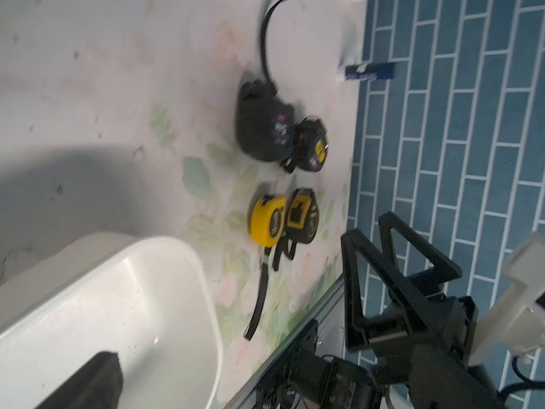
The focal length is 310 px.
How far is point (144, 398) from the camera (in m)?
0.251
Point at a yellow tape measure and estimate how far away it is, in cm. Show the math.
Pixel: (266, 218)
Endpoints: (264, 246), (269, 195)
Size in pixels = √((269 - 264)² + (246 - 195)²) = 51 px
Physical size ≈ 5.9 cm
Distance = focal length × physical size / size in pixels = 310 × 5.9 / 51 = 35.9 cm
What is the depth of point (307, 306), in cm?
58.7
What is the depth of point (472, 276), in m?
0.637
